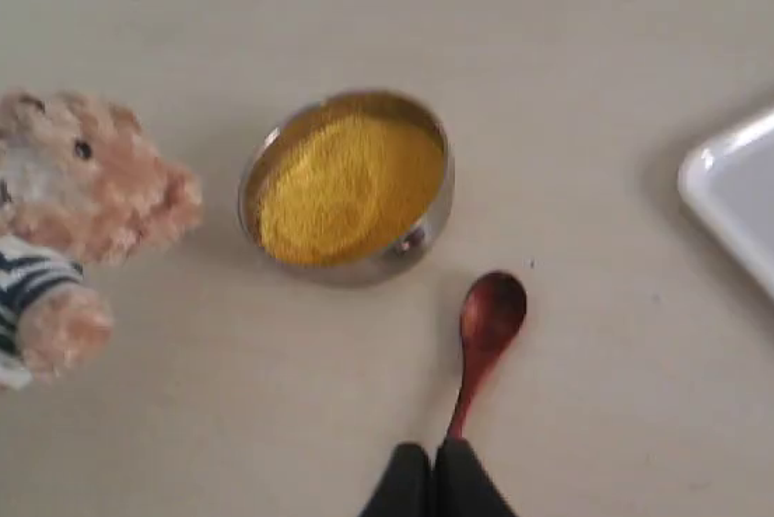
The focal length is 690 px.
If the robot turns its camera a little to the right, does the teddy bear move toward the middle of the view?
no
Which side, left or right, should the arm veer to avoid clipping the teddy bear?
right
